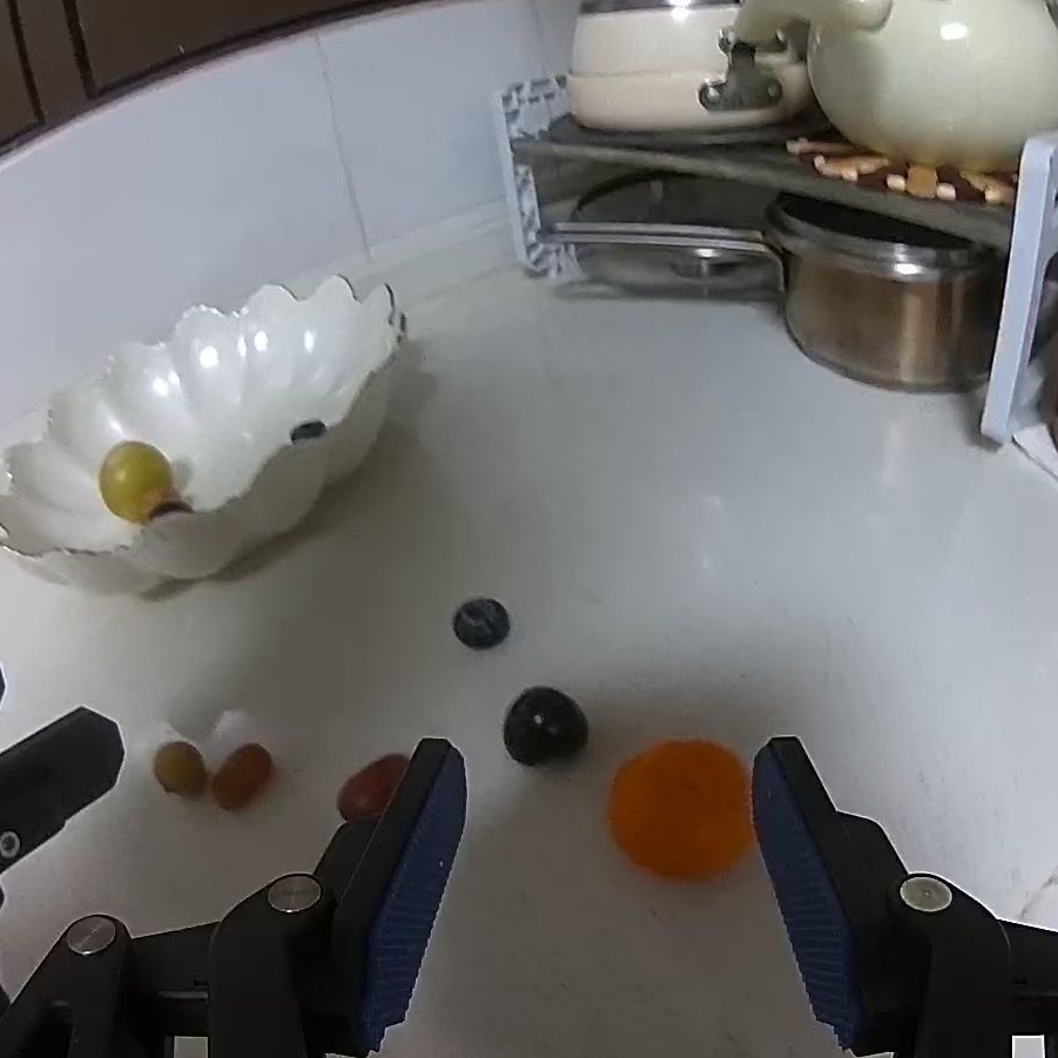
Tallying items from right to left across the image, does the dark wrinkled fruit @ (x=541, y=729) get tallied before the small yellow fruit @ (x=137, y=480)?
yes
To drop the small yellow fruit @ (x=137, y=480) out of the shot soonest, which way should the camera pan, left or right?
right
Suppose a cable pulls the dark wrinkled fruit @ (x=541, y=729) and the small yellow fruit @ (x=137, y=480) toward the lens at the same speed. Does the dark wrinkled fruit @ (x=541, y=729) arrive first?
yes
If rows were numbered upward starting from the bottom edge, which of the dark wrinkled fruit @ (x=541, y=729) or the small yellow fruit @ (x=137, y=480) would be in a higher-numbered row?
the small yellow fruit
Compared with panning left, does panning the camera right carry less or more chance of the white scalloped bowl @ (x=222, y=396) blocking the middle of the view?
less
